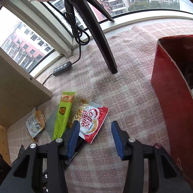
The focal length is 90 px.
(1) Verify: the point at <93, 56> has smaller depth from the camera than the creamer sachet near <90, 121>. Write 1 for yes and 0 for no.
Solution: 0
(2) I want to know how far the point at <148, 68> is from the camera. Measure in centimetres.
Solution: 14.2
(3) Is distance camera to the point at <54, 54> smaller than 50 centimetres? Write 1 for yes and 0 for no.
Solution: 1
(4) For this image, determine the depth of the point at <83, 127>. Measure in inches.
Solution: 5.7
